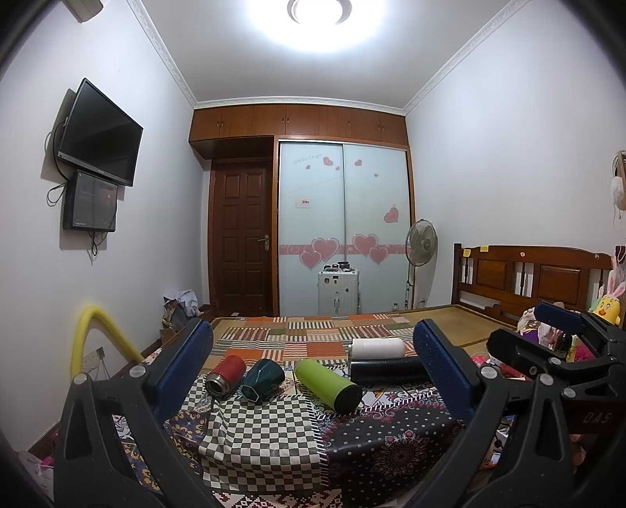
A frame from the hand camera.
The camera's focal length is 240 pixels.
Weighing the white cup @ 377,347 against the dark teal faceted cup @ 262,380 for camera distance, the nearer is the dark teal faceted cup.
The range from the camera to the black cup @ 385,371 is 454 mm.
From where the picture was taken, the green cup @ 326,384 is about 400 mm away.
